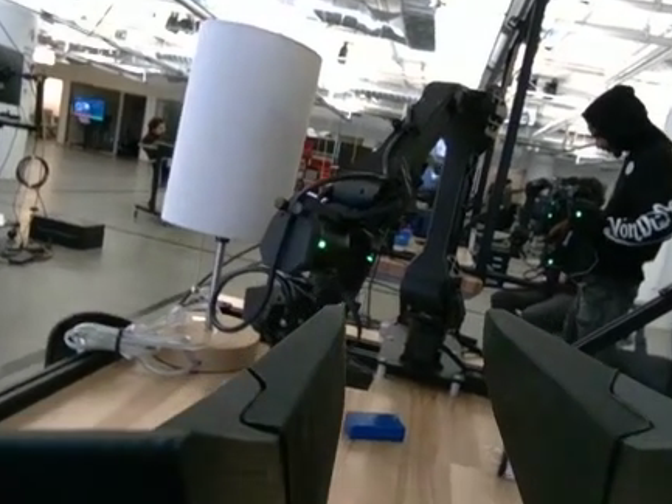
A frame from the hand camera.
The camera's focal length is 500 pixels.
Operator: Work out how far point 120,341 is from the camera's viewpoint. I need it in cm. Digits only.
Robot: 60.3
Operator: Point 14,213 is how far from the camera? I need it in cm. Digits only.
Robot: 408.4
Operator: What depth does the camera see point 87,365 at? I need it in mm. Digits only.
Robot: 581
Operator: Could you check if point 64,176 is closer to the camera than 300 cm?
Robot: no
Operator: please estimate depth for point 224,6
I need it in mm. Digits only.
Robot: 4847
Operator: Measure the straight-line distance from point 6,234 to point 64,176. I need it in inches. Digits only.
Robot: 52.9
